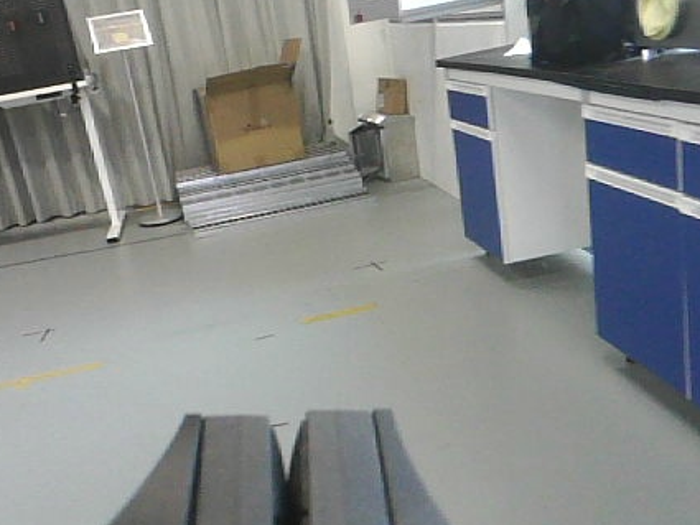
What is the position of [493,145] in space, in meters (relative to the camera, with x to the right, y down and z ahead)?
(0.457, -0.375, 2.652)

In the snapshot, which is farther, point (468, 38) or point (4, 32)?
point (4, 32)

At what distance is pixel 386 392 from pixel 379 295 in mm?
743

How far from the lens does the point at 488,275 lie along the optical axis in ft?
9.62

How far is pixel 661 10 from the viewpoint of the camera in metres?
1.87

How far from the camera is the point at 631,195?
187.4cm

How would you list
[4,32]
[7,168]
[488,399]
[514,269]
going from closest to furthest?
1. [488,399]
2. [514,269]
3. [4,32]
4. [7,168]

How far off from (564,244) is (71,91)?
8.300ft

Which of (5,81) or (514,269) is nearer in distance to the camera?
(514,269)

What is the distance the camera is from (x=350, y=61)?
15.916 ft

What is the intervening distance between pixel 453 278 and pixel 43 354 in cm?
148.2

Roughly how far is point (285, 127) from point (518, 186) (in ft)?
6.56

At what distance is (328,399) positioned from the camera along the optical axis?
2.19 m

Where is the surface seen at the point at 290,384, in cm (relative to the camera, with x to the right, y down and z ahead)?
(-16.8, 34.7, 231.0)

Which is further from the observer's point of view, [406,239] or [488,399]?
[406,239]

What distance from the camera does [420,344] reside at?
2461mm

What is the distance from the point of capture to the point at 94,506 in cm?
183.7

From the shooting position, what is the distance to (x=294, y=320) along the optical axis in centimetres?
277.7

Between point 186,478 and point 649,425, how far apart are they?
6.383ft

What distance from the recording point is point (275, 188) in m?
4.27

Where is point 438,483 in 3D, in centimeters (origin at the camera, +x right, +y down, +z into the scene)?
(18.9, 47.1, 176.3)

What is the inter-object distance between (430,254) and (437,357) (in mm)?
970

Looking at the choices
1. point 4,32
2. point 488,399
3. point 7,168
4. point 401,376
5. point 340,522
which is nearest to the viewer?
point 340,522
